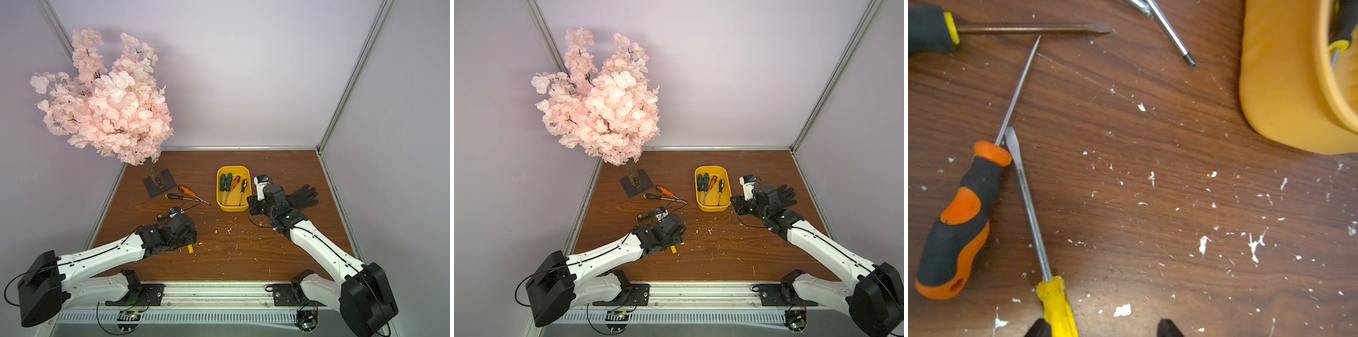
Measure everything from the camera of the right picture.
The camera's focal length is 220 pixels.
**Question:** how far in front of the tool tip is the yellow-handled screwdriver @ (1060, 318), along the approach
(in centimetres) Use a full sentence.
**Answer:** The approach-axis offset between the TCP and the yellow-handled screwdriver @ (1060, 318) is 2.2 cm.

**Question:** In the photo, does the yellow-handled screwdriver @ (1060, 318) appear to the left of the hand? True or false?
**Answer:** True.

